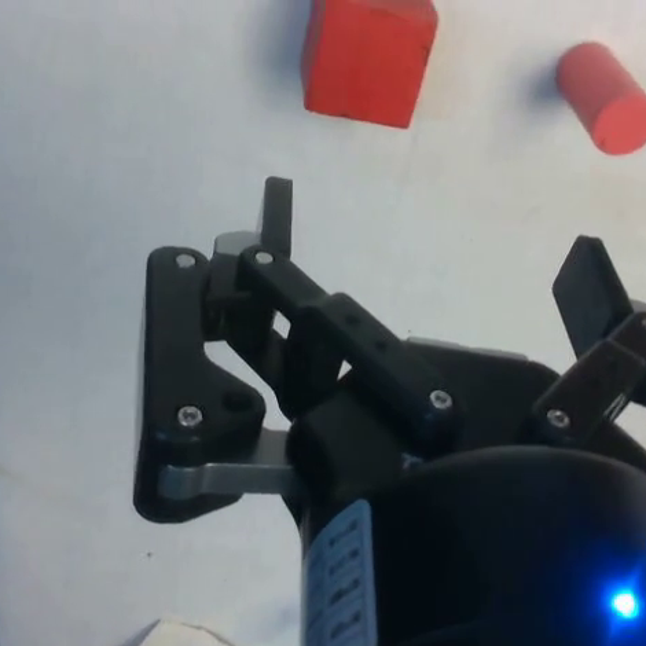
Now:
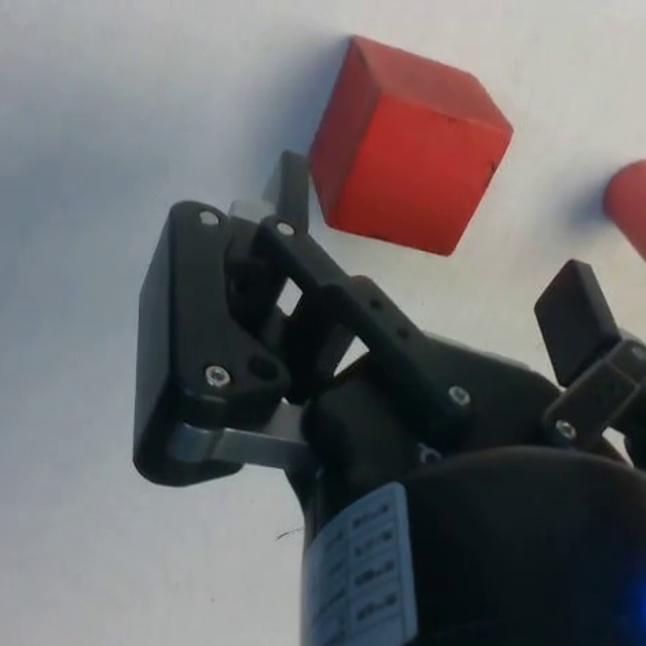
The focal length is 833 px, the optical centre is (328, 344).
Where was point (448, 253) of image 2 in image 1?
[406, 126]
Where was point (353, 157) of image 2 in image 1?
[316, 52]
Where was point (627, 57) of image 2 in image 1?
out of view
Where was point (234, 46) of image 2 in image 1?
out of view
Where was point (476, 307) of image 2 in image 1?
[463, 184]
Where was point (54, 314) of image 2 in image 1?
[125, 210]
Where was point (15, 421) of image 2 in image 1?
[107, 301]
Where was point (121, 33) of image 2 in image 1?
out of view
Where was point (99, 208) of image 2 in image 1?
[148, 120]
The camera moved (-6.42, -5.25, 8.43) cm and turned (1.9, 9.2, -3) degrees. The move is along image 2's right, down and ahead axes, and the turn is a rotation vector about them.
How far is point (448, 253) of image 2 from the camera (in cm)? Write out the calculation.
Same point in image 1: (406, 126)
Lens distortion: small
Without the rotation = (406, 126) rotated by (-1.9, -9.2, 3) degrees = (282, 157)
Disparity in x = 282 - 448 = -166 px
Pixels from centre = 282 - 328 = -46 px
Depth = (focal length × move right - pixels from centre × move ahead) / disparity = (833 × (-6.42) - (-46) × 8.43) / (-166) = (-5347.86 - (-387.78)) / (-166) = -4960.08 / (-166) = 29.9 cm
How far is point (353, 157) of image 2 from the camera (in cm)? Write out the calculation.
Same point in image 1: (316, 52)
Lens distortion: small
Without the rotation = (316, 52) rotated by (-1.9, -9.2, 3) degrees = (196, 75)
Disparity in x = 196 - 353 = -157 px
Pixels from centre = 196 - 328 = -132 px
Depth = (focal length × move right - pixels from centre × move ahead) / disparity = (833 × (-6.42) - (-132) × 8.43) / (-157) = (-5347.86 - (-1112.76)) / (-157) = -4235.1 / (-157) = 27.0 cm
